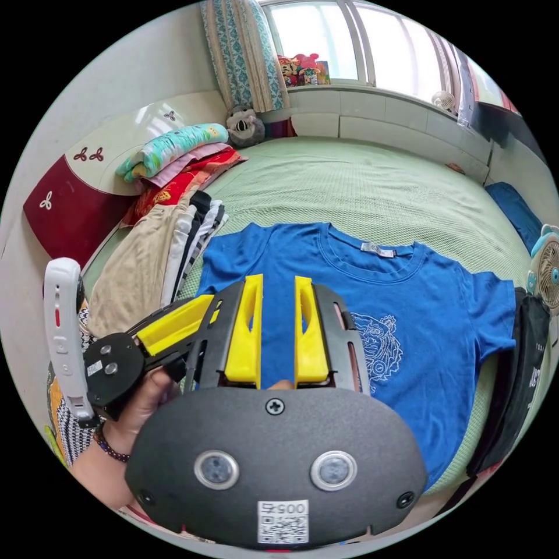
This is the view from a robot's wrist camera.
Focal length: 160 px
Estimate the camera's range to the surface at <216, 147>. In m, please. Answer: About 0.637 meters
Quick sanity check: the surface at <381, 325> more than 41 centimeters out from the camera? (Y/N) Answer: N
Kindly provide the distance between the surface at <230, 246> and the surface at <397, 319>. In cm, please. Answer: About 33.8 centimeters
